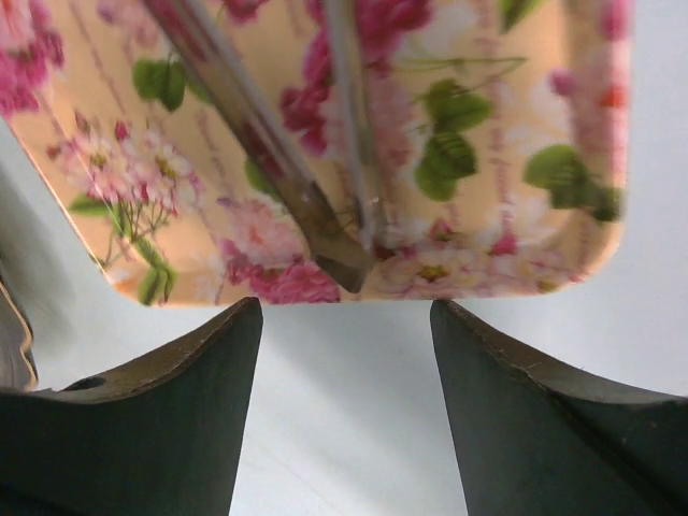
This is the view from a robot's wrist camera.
<question>To grab the floral tray at (498, 96), do I steer left or right?</question>
<answer>right</answer>
<question>How far does the arm still need to advance before the fingertips are even with the floral tray at (498, 96)? I need it in centimeters.</question>
<answer>2.4 centimetres</answer>
